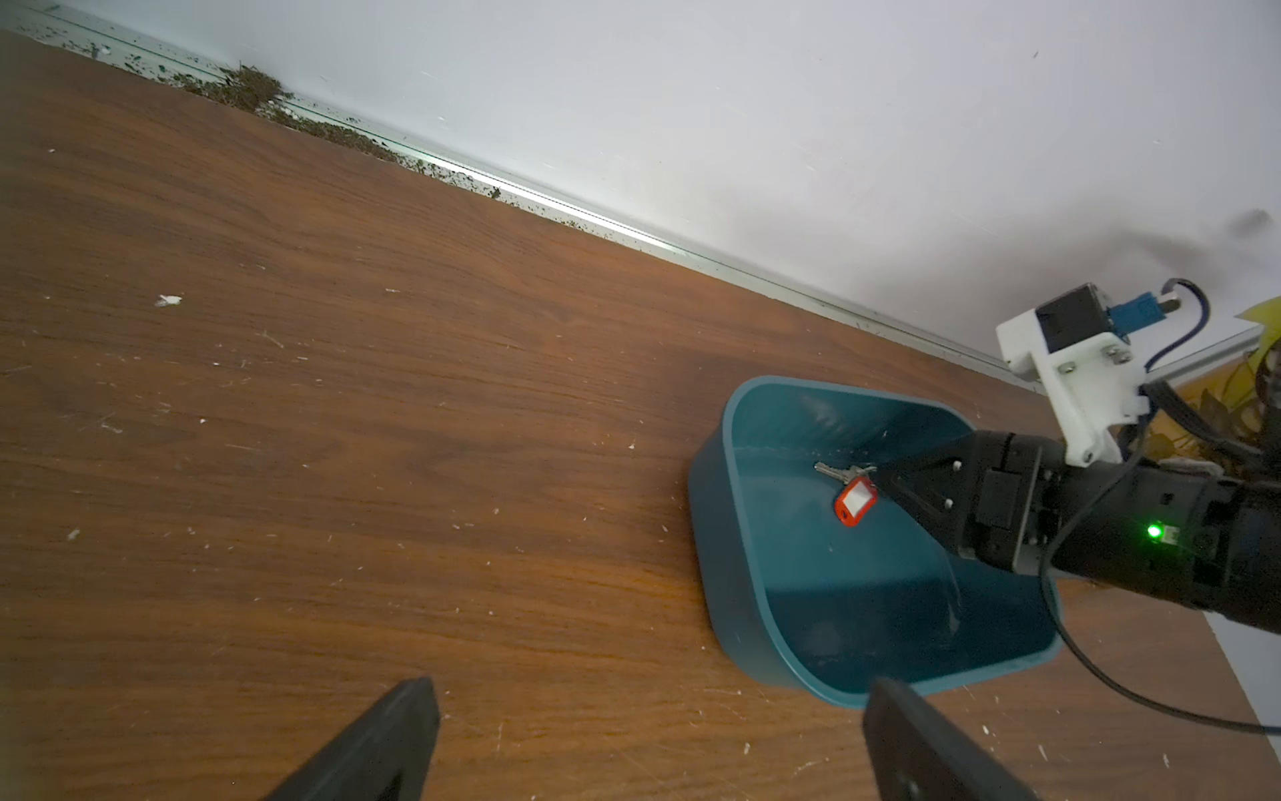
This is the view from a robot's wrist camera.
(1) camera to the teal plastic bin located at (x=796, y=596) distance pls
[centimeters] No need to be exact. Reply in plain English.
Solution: The depth at the teal plastic bin located at (x=796, y=596) is 29cm.
